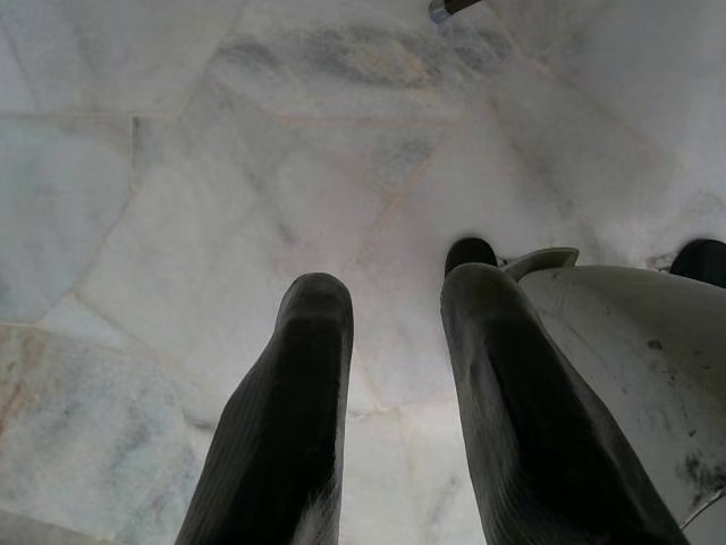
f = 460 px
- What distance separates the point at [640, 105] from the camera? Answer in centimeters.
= 59.2
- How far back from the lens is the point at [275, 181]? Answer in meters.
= 0.638
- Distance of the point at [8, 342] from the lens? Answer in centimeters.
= 70.6
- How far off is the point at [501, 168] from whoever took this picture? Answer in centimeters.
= 60.7
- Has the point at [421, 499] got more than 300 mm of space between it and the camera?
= Yes.
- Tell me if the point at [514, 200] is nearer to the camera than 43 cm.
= No.
